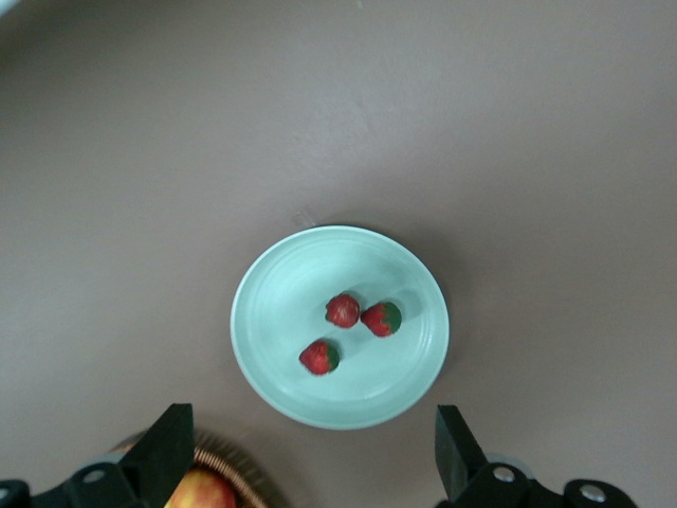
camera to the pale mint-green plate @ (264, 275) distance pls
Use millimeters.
374 millimeters.

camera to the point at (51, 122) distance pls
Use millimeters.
369 millimeters.

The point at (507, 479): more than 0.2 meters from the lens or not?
No.

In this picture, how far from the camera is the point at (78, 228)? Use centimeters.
39.0 centimeters.

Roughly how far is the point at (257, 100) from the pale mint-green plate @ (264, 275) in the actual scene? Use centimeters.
15.4 centimeters.

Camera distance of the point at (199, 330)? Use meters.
0.407 meters.

